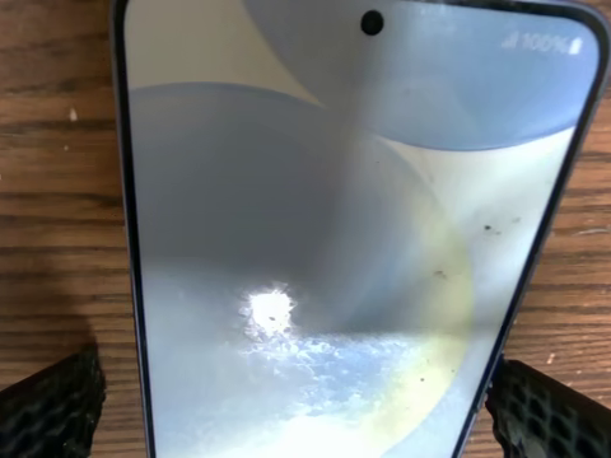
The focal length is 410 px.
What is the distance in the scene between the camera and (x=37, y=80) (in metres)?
0.069

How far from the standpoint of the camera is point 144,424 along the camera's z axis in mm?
104

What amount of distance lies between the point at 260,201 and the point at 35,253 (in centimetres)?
5.0

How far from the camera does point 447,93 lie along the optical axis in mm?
65

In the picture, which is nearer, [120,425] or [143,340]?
[143,340]

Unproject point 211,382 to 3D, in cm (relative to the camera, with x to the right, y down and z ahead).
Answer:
(-2.0, 3.2, 8.7)

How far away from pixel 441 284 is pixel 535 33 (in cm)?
4.5

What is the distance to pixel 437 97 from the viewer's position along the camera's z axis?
0.065 m

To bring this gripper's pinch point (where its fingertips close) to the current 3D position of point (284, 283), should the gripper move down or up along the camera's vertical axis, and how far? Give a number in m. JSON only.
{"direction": "up", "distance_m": 0.024}

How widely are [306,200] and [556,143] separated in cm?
4.4

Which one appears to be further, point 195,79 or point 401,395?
point 401,395

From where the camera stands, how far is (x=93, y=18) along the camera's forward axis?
66mm

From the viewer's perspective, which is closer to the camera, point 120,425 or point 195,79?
point 195,79

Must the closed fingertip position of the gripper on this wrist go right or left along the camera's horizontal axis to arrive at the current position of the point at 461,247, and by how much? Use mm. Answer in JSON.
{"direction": "right", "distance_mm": 31}

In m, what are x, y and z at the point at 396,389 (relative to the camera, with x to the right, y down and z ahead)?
(0.020, 0.035, 0.091)

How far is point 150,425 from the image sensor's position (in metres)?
0.093

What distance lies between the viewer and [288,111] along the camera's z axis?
0.214 ft

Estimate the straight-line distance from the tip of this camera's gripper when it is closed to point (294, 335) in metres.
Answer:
0.018

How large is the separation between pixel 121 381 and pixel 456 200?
0.281ft

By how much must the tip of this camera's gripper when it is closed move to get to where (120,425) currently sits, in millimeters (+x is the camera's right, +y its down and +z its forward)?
(-45, 17, 9)

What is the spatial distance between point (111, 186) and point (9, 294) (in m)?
0.036

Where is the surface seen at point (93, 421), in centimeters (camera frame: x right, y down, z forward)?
(-4.8, 4.4, 9.2)

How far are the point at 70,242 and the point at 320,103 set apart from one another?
0.187 feet

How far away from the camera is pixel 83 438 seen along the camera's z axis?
0.088 m

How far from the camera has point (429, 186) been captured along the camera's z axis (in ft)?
0.234
